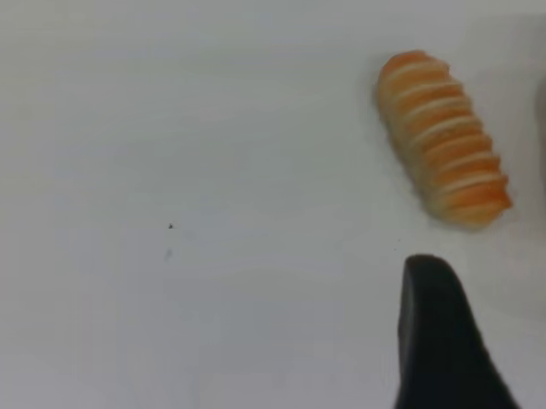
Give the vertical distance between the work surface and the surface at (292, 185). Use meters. 0.000
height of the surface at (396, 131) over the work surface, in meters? 0.015
